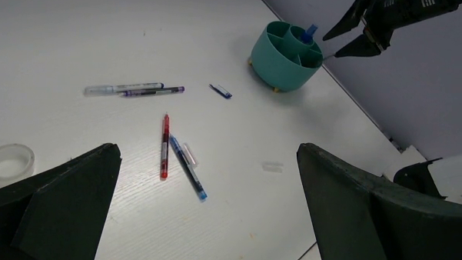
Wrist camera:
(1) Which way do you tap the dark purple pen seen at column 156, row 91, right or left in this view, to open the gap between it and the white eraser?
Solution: Left
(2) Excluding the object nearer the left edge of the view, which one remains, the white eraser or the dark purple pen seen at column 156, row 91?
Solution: The white eraser
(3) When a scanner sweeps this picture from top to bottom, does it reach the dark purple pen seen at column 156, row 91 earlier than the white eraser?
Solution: Yes
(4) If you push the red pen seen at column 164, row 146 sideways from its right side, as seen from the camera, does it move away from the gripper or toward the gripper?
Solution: Away from the gripper
